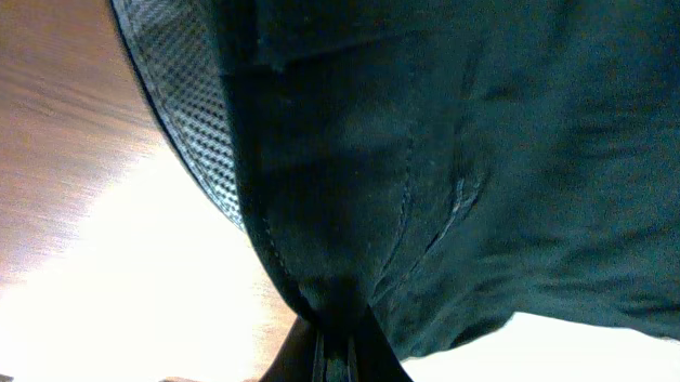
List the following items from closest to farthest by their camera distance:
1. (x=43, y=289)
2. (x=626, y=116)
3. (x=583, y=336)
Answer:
1. (x=626, y=116)
2. (x=583, y=336)
3. (x=43, y=289)

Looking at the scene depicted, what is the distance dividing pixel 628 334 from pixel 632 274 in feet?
0.208

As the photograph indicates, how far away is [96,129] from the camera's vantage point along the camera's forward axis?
27.0cm

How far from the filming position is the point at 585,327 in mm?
288

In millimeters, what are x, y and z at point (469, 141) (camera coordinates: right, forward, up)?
(91, 246, 35)

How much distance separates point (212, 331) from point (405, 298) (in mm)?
201

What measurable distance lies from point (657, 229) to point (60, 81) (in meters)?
0.443

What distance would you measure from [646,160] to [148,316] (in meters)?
0.444

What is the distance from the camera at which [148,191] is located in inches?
11.31

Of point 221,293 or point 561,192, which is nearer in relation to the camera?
point 561,192

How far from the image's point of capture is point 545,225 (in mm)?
258

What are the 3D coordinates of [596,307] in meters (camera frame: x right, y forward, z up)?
(0.204, 0.277, -0.093)

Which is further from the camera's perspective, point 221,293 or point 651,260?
point 221,293

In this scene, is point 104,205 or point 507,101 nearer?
point 507,101

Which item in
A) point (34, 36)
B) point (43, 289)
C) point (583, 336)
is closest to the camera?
point (34, 36)

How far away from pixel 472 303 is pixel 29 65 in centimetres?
38.7

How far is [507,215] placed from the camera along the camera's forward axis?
26.2 centimetres

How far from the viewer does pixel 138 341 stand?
378 millimetres

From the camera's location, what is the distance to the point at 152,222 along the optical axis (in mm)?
302

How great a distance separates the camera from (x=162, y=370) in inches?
15.62

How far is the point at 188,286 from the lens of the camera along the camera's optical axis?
33.2 cm

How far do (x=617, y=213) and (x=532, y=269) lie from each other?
2.76 inches

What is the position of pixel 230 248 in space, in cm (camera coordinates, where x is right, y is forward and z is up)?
(-9.5, 30.4, -5.0)
